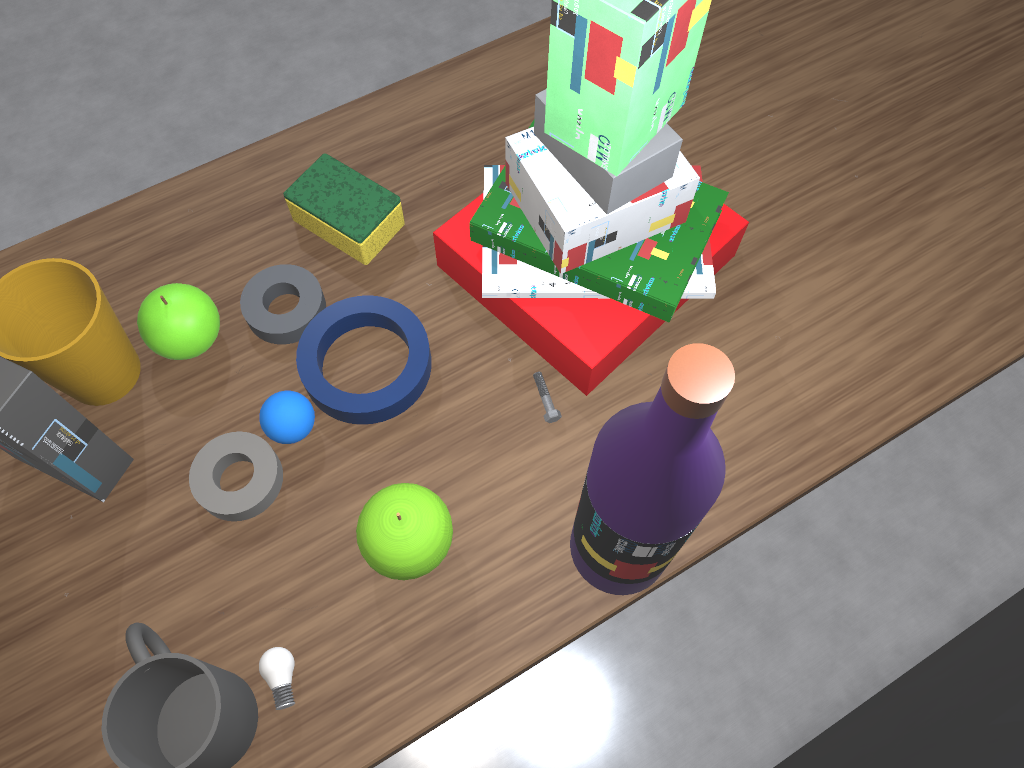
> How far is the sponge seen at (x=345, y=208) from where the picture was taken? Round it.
73 centimeters
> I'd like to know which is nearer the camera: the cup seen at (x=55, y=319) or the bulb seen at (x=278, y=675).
The bulb
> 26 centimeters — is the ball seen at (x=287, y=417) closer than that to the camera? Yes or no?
No
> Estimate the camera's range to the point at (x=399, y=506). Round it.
59 centimeters
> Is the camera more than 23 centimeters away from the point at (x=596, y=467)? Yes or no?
Yes
